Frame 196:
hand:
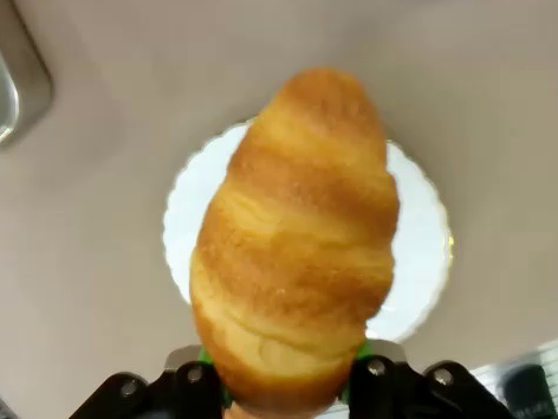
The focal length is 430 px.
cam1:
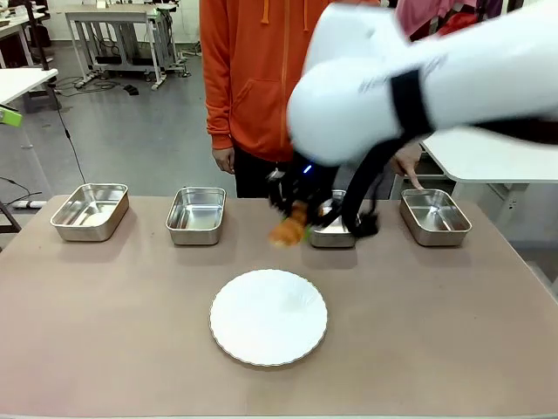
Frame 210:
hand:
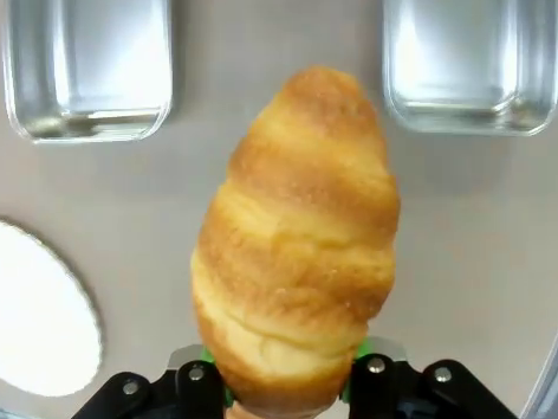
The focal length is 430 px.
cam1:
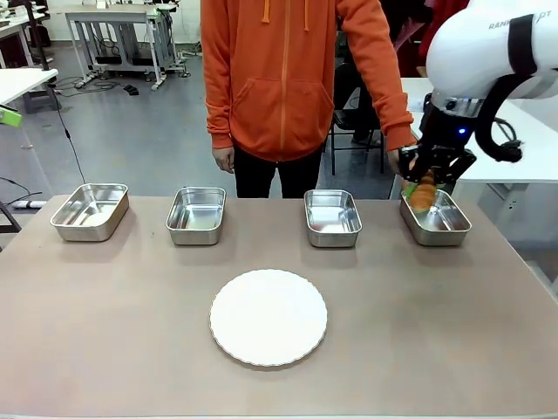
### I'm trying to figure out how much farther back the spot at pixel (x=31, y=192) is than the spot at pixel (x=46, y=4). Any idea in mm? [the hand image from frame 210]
Approximately 67 mm.

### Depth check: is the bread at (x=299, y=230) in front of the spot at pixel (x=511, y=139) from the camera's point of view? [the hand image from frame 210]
Yes.

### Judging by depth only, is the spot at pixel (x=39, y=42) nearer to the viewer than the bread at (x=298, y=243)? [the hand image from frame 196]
No.

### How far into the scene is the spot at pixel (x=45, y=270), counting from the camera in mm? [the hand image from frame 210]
It's roughly 361 mm from the lens.

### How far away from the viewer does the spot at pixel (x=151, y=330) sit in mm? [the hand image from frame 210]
Approximately 389 mm.

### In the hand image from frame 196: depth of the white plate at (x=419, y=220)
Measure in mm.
Estimated at 295 mm.

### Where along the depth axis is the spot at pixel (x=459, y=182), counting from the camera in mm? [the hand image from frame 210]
It's roughly 324 mm from the lens.

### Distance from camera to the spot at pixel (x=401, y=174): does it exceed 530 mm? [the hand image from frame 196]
No.

